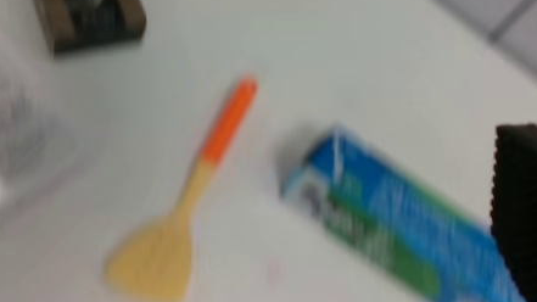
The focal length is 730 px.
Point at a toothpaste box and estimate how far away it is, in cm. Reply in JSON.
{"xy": [367, 203], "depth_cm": 45.2}
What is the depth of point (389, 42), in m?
0.628
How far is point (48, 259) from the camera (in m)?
0.421
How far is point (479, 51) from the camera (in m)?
0.661
